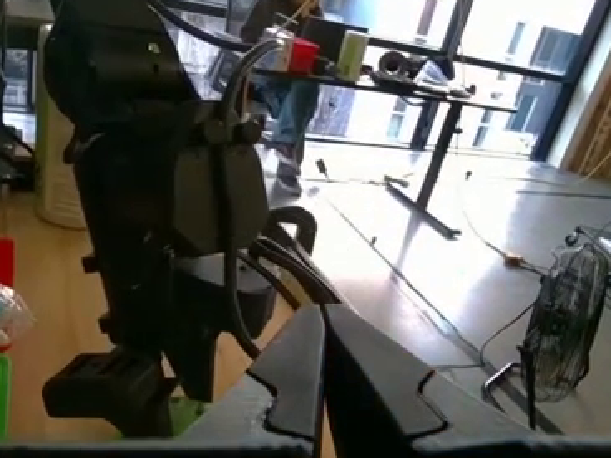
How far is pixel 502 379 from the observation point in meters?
1.987

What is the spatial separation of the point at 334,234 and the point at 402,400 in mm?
2831

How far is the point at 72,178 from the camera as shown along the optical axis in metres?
0.585

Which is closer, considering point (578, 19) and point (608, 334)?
point (608, 334)

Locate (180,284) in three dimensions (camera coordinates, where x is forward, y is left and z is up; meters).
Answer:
(0.333, 0.079, -0.035)

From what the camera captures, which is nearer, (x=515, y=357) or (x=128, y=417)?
(x=128, y=417)

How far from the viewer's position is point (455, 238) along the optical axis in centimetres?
329.1

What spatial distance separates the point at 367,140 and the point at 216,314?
3.893 metres

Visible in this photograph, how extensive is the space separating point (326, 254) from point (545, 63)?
10.423ft

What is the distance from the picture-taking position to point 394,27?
12.813ft

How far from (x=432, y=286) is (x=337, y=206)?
90.1 centimetres

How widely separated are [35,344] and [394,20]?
3899 millimetres

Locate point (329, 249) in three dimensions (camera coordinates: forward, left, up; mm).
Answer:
(2727, -118, -105)

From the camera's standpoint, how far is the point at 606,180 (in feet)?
16.757

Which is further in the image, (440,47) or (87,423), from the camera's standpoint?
(440,47)

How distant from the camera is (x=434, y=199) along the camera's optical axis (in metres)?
3.795

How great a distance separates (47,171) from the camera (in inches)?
22.90

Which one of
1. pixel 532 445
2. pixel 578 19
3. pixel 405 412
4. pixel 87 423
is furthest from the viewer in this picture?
pixel 578 19

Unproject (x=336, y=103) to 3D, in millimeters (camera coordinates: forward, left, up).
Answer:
(3893, -217, 904)

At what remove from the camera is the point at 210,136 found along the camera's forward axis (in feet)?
0.855

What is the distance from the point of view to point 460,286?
105.63 inches

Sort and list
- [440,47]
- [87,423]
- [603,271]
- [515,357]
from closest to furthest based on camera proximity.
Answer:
[87,423] → [603,271] → [515,357] → [440,47]

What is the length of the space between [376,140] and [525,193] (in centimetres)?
135.7
